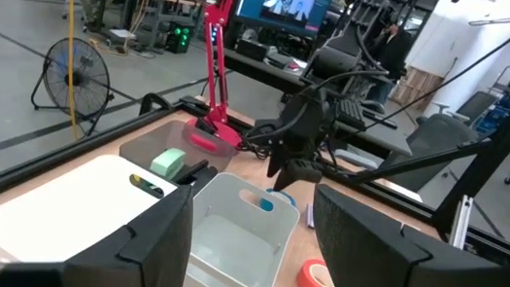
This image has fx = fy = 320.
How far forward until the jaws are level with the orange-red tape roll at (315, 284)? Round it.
Around 9 inches forward.
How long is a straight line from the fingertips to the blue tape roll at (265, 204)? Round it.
Distance is 17 inches.
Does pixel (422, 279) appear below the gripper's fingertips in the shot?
Yes.
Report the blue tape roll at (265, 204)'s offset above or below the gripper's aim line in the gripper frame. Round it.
The gripper's vertical error to the blue tape roll at (265, 204), expressed in its own frame, is 9 inches down.
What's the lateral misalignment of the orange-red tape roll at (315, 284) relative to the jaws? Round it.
Around 5 inches to the right.
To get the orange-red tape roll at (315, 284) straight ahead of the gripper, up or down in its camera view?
Go down to aim at the orange-red tape roll at (315, 284).
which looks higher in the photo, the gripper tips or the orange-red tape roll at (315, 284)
The gripper tips are higher in the photo.
